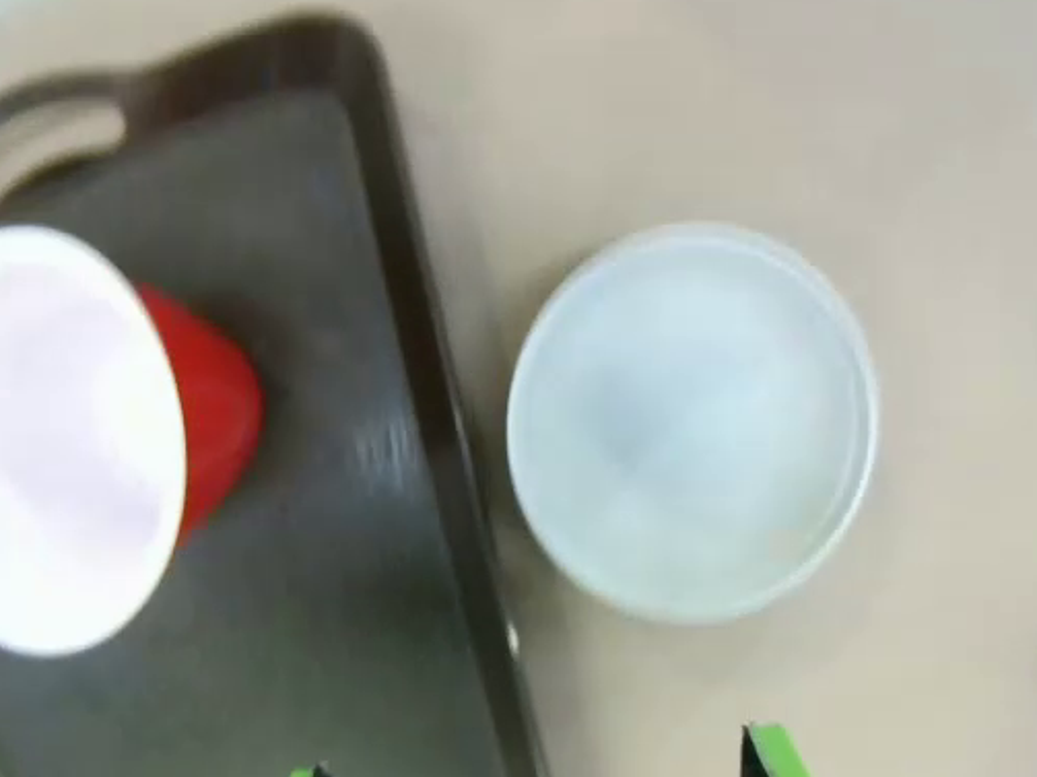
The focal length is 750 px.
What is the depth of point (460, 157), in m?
0.239
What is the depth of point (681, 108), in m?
0.238
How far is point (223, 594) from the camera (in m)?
0.267
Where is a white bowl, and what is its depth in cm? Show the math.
Pixel: (689, 419)
Opposite edges: (692, 225), (692, 623)
Apparent size = 623 - 225 = 398 px
Physical size ~ 13.9 cm
Distance from the camera = focal length * physical size / apparent size = 750 * 13.9 / 398 = 26.2 cm
